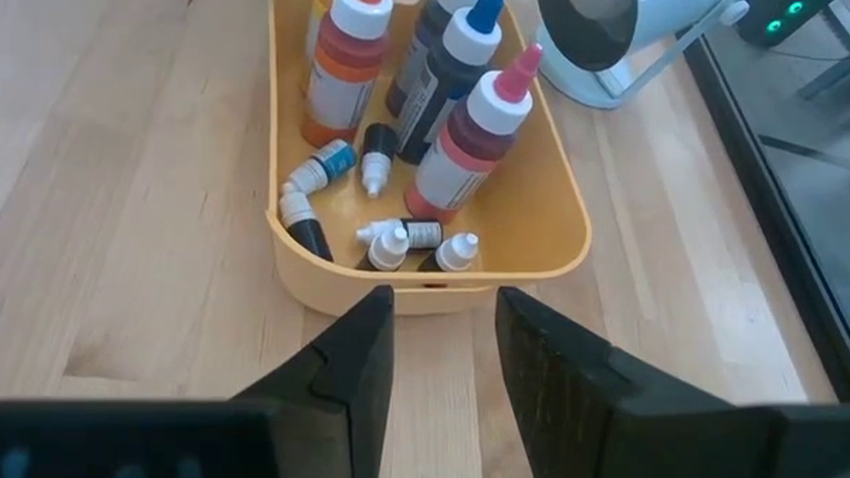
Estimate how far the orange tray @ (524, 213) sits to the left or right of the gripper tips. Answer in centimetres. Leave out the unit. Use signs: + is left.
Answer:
-5.7
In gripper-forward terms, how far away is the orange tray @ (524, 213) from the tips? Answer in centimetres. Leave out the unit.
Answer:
14.8
